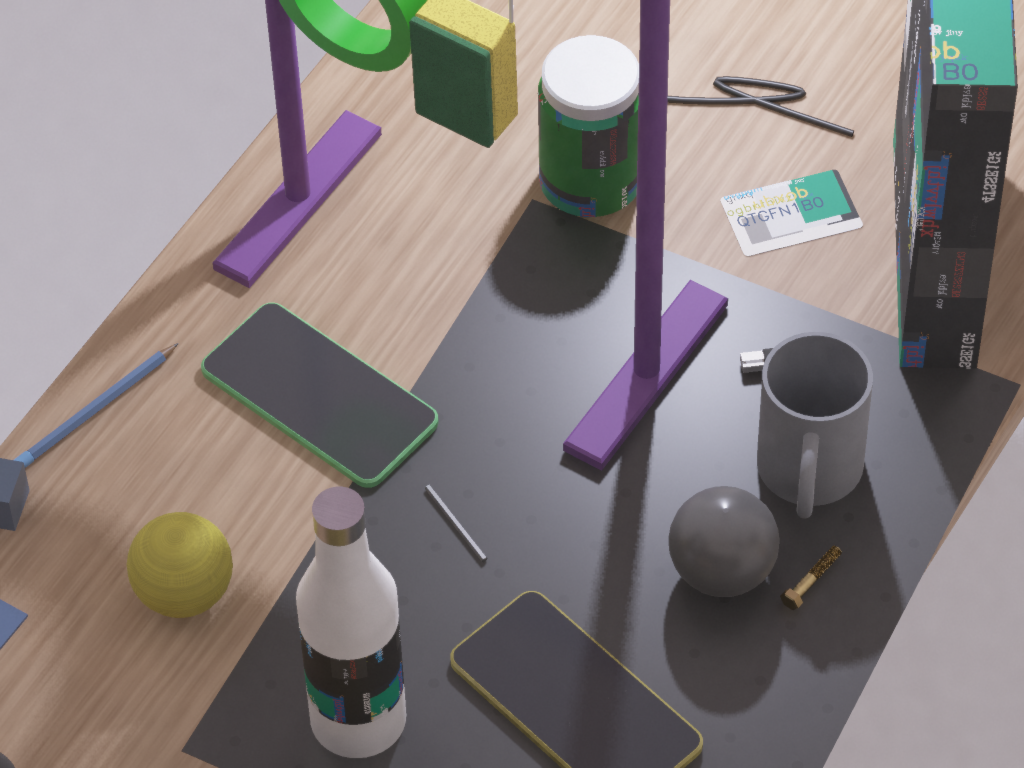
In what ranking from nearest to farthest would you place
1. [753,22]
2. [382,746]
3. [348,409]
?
[382,746], [348,409], [753,22]

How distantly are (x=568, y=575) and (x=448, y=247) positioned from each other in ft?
0.917

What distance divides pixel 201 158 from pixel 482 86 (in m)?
1.533

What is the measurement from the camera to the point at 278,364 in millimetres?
2441

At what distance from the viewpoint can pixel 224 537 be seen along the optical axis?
231.7 cm

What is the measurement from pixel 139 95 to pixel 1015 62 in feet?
5.658

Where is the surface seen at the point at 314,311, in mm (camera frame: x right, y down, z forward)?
(-133, -49, 2478)

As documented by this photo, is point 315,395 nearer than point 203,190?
Yes

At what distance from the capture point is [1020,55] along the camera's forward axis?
2.602 m

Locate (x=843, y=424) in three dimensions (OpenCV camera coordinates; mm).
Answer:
(208, 25, 2311)

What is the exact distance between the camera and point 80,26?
3.855 m

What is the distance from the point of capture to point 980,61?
2.220 metres

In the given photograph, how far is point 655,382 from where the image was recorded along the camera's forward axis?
7.950ft

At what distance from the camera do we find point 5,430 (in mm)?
3549

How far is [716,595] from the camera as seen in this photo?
91.06 inches

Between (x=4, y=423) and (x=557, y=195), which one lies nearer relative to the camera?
(x=557, y=195)

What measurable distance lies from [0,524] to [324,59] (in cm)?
44.5
